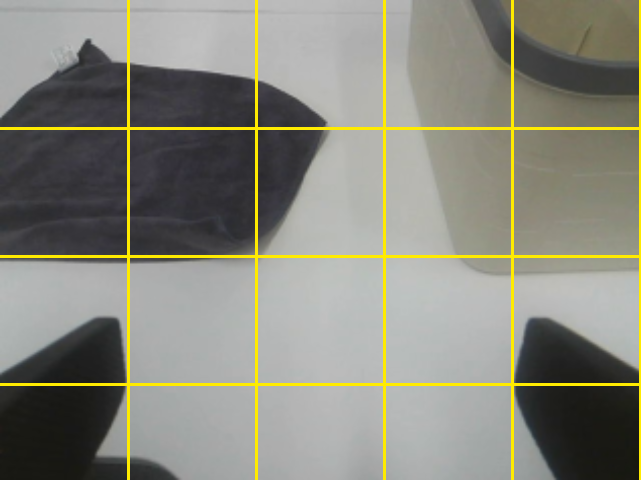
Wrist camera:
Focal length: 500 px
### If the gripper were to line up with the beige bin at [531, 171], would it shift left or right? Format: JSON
{"estimate": "right"}

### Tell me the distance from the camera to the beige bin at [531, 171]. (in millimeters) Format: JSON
{"estimate_mm": 313}

